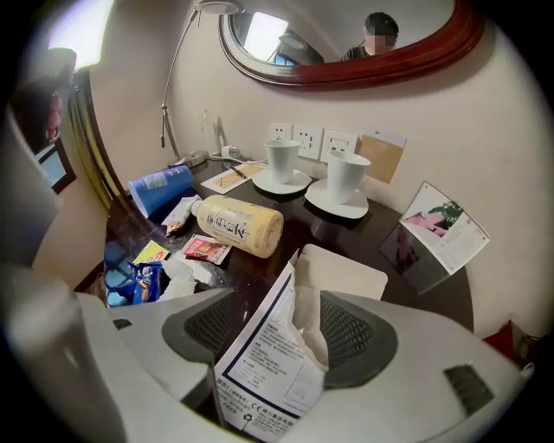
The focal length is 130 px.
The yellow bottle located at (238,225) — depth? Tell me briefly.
From the viewpoint of this photo, the yellow bottle located at (238,225) is 0.145 m away.
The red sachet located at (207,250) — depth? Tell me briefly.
From the viewpoint of this photo, the red sachet located at (207,250) is 0.180 m away.
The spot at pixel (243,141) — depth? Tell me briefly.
From the viewpoint of this photo, the spot at pixel (243,141) is 0.468 m away.
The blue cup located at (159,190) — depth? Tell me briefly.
From the viewpoint of this photo, the blue cup located at (159,190) is 0.230 m away.
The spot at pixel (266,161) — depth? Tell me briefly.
From the viewpoint of this photo, the spot at pixel (266,161) is 0.450 m away.
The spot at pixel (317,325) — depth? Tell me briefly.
From the viewpoint of this photo, the spot at pixel (317,325) is 0.117 m away.
